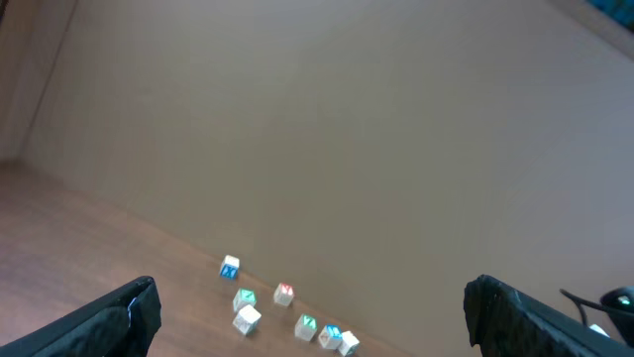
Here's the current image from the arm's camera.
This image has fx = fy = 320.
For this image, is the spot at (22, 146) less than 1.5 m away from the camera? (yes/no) yes
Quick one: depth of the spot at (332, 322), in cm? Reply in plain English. The distance between the lens and the spot at (332, 322) is 68.9 cm.
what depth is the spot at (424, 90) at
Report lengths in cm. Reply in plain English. Measured from the camera, the spot at (424, 90) is 60.7 cm away.
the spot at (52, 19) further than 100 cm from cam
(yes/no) no
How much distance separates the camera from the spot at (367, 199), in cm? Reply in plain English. Relative to the camera, the spot at (367, 199) sits at a depth of 65.5 cm.
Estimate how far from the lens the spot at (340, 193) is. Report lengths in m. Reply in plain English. From the lens, the spot at (340, 193) is about 0.653 m away.
